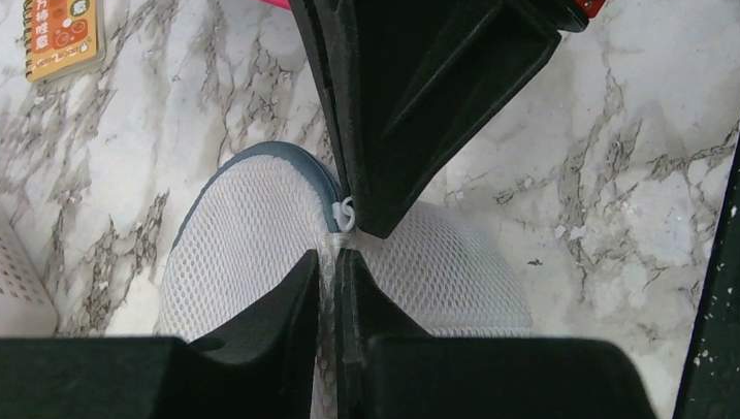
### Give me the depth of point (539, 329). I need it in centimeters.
I'd estimate 28.3 cm.

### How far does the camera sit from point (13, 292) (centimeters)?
It's about 31.1 cm away.

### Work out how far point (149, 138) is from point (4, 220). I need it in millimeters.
It comes to 144 mm.

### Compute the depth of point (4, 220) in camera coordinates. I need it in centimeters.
The depth is 37.0 cm.

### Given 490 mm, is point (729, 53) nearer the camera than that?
yes

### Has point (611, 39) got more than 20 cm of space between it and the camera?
yes

